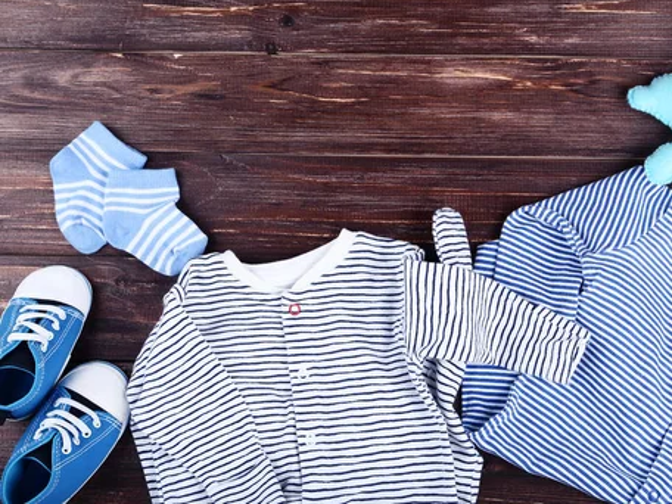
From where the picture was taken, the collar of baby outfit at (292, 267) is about 104 centimetres away.
